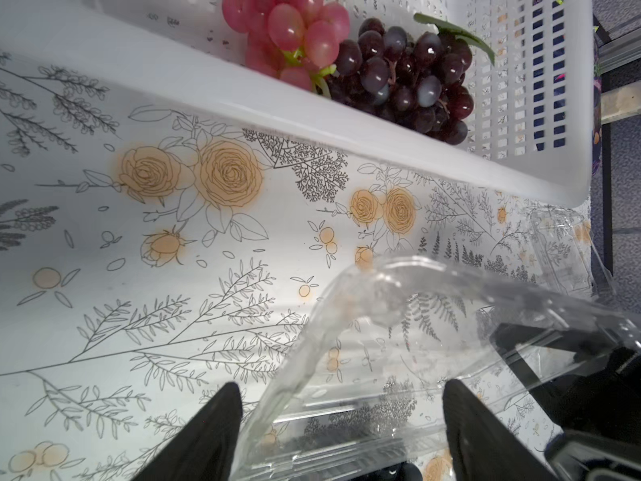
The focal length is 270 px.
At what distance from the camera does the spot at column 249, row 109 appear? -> 7.7 cm
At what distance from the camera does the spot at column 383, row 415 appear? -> 22.7 cm
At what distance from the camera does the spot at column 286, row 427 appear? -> 18.8 cm
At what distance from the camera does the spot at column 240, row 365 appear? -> 17.5 cm
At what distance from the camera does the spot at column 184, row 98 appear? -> 7.1 cm
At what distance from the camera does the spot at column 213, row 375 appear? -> 16.8 cm
